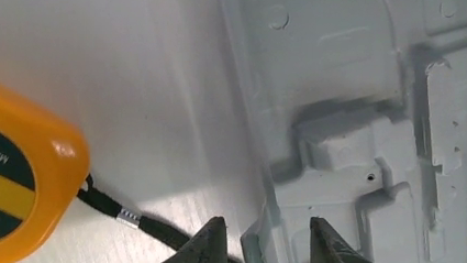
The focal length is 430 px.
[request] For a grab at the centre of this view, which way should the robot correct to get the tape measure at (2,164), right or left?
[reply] left
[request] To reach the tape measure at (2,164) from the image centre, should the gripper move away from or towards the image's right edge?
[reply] away from
